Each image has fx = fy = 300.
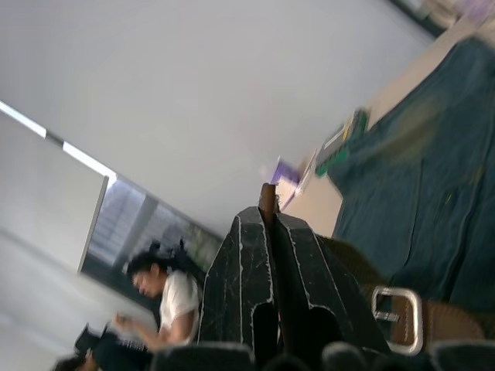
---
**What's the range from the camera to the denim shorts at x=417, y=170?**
The denim shorts at x=417, y=170 sit about 36.5 centimetres away.

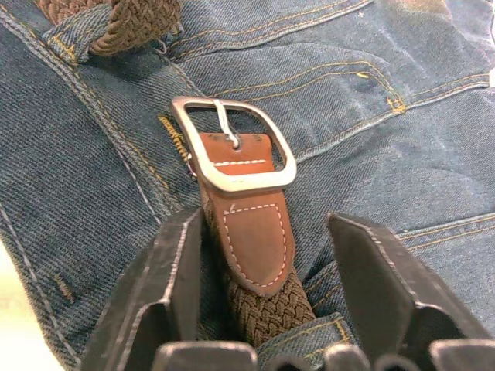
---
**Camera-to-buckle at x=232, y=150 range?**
About 11.2 centimetres from the camera.

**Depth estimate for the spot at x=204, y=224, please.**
Roughly 10.3 centimetres from the viewpoint.

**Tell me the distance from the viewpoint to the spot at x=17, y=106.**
The camera is 9.4 centimetres from the spot at x=17, y=106.

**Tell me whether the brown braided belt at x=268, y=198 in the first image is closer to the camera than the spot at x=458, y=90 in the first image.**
yes

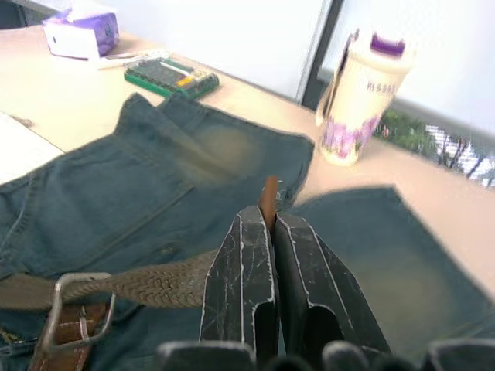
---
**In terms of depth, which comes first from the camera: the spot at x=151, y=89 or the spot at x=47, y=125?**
The nearer one is the spot at x=47, y=125.

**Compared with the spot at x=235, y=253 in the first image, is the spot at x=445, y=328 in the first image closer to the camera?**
no

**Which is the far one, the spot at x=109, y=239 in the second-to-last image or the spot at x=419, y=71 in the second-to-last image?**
Probably the spot at x=419, y=71 in the second-to-last image.

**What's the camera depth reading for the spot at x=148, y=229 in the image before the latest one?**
The spot at x=148, y=229 in the image before the latest one sits about 9.8 centimetres away.

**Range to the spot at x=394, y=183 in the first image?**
39.6 centimetres.

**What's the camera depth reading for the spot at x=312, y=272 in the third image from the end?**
6.5 centimetres, roughly.

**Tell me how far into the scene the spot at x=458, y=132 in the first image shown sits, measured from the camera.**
I'd say 32.7 centimetres.

